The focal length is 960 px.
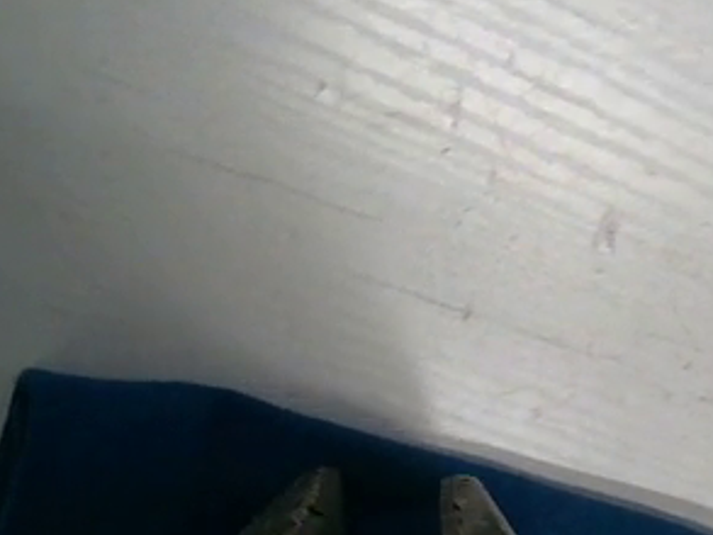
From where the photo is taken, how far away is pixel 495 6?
0.144 metres

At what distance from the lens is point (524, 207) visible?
5.99 inches

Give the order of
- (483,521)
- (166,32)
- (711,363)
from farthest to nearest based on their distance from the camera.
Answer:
(711,363), (166,32), (483,521)

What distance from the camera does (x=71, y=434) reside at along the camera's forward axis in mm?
148

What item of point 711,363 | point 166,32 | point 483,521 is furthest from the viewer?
point 711,363

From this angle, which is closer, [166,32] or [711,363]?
[166,32]

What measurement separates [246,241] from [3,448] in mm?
49

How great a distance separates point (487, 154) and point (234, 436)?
2.34 inches

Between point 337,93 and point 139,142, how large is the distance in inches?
1.15

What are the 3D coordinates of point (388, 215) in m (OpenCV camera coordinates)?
(0.005, -0.008, 0.149)

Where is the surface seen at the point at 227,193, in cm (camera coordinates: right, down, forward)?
(-1.9, -1.1, 14.5)

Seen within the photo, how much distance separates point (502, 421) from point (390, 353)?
0.077ft

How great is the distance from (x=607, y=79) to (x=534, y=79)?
0.039 feet

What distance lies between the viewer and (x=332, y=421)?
0.156 m

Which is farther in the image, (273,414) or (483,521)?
(273,414)

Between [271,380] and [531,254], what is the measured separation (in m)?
0.046

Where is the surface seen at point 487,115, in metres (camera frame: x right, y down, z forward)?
(0.020, -0.023, 0.148)

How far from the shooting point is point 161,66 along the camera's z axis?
14.0cm

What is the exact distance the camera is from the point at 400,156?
0.148 m

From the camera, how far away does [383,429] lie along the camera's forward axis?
158mm

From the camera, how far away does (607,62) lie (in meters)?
0.149

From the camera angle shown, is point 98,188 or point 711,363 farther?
point 711,363

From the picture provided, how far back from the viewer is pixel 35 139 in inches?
5.50
